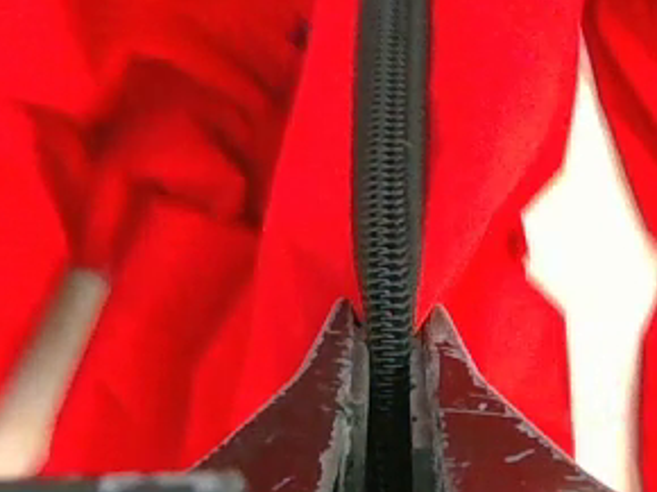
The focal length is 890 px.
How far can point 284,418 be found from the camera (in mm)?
98

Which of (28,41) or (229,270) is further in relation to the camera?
(229,270)

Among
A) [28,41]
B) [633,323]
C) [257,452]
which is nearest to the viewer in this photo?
[257,452]

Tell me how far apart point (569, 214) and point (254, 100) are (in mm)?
199

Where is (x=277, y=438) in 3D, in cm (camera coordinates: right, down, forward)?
(-0.5, 2.0, 9.2)

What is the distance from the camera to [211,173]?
36.9 cm

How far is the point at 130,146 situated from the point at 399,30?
0.242 meters

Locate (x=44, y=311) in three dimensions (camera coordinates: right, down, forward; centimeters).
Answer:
(-11.9, 2.7, 38.1)

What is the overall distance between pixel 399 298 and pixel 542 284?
344 mm

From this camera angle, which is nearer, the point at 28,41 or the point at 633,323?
the point at 28,41

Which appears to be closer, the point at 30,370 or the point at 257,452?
the point at 257,452

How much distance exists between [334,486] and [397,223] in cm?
5.9

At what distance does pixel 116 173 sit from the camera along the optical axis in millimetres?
369

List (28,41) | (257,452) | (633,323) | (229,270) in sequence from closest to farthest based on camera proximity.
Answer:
(257,452), (28,41), (229,270), (633,323)

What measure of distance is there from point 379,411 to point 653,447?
0.387 m

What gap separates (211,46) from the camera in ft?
1.140

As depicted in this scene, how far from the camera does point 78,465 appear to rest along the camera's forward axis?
0.353 metres

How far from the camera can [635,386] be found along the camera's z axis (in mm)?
458

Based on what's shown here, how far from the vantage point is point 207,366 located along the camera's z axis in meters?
0.358

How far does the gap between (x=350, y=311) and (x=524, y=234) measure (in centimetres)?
33.2

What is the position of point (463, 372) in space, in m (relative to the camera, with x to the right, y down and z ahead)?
(0.017, 0.016, 0.113)

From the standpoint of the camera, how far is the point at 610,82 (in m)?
0.486

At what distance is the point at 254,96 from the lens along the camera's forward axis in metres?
0.360
